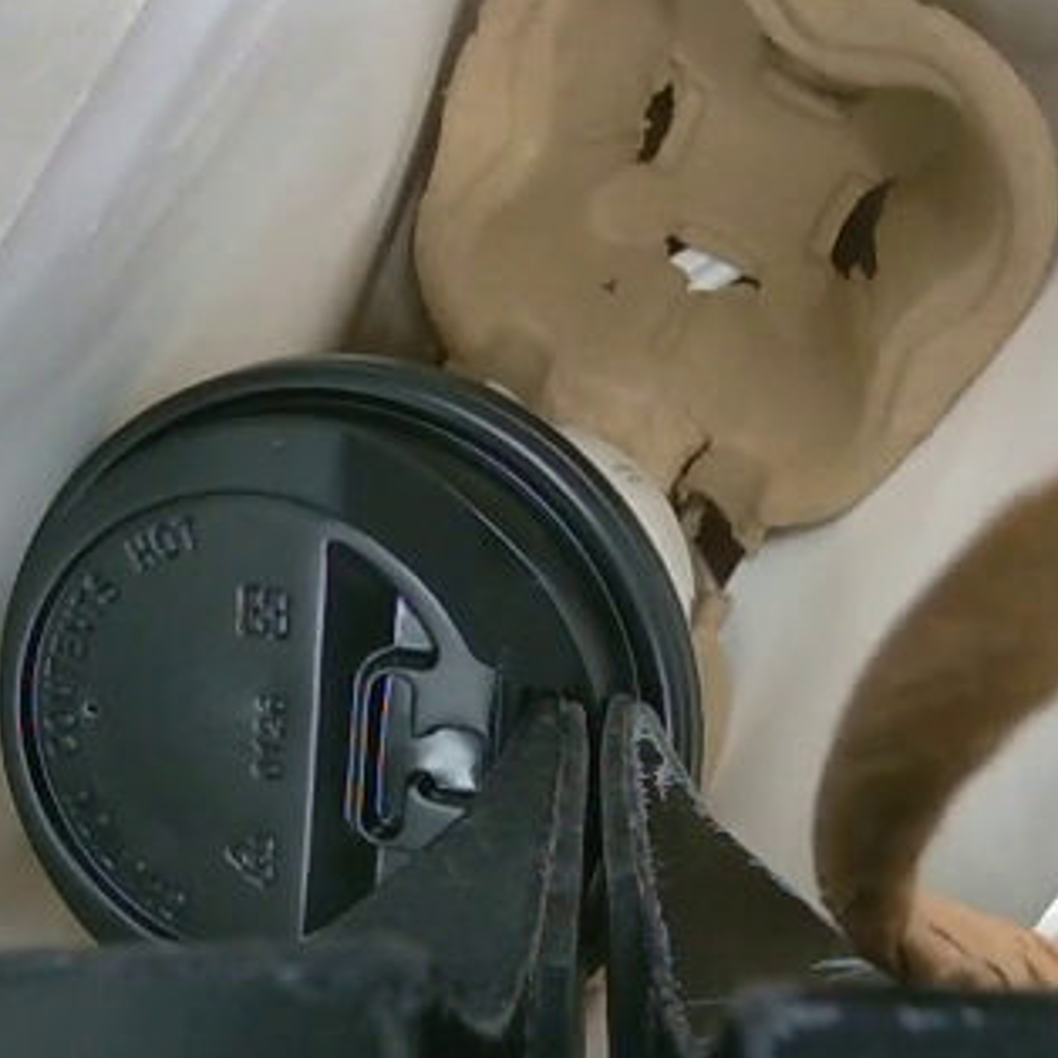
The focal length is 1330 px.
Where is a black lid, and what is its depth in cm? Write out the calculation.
Location: (301, 591)
Endpoints: (7, 768), (618, 499)
Apparent size = √((618 − 7)² + (768 − 499)²) = 668 px
Physical size ≈ 8.3 cm
Depth = focal length × physical size ÷ apparent size = 1330 × 8.3 ÷ 668 = 16.5 cm
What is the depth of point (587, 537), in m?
0.16
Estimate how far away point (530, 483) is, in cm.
15.7
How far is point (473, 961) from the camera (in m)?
0.08
